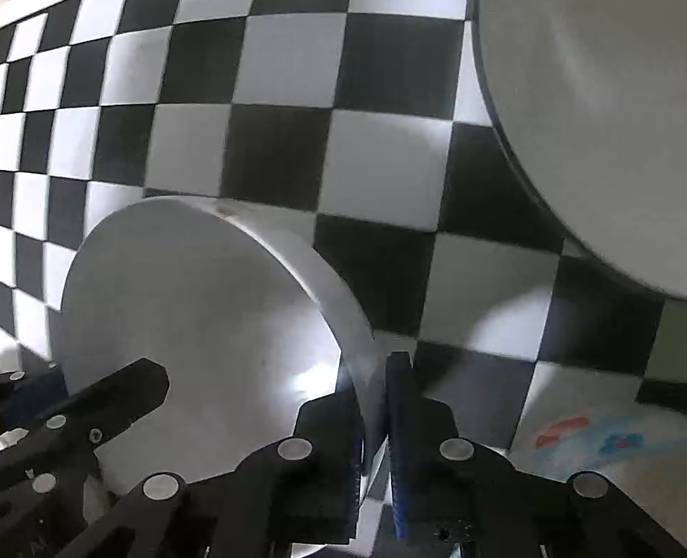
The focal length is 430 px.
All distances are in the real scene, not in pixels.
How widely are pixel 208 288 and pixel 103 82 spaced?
110mm

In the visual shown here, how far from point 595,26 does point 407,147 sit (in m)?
0.074

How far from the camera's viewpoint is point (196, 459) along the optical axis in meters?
0.159

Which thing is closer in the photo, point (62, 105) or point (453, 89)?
point (453, 89)

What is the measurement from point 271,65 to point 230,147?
3.2 cm

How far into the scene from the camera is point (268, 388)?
159mm

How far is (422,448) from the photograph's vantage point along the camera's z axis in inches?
3.12

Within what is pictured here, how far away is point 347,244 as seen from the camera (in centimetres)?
14.0

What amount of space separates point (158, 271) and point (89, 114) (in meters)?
0.089

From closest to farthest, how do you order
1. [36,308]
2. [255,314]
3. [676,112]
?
[676,112]
[255,314]
[36,308]

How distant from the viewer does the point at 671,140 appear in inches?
3.96

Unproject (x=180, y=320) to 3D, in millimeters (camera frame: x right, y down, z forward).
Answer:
(-62, 16, 157)

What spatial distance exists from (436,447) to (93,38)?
0.216m

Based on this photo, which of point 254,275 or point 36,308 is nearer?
point 254,275

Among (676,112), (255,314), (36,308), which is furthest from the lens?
(36,308)

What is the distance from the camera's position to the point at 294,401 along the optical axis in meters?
0.155

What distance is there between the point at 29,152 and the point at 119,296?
0.119 m

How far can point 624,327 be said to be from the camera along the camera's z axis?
0.388 ft

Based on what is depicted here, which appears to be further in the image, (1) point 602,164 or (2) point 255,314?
(2) point 255,314

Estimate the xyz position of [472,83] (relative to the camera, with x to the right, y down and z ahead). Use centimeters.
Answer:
(3.9, -6.0, 11.9)

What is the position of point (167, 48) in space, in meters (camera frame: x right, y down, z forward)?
(-0.073, -0.091, 0.147)

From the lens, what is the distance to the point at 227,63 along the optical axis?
0.459 ft

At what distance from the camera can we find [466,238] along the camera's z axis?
0.423 feet
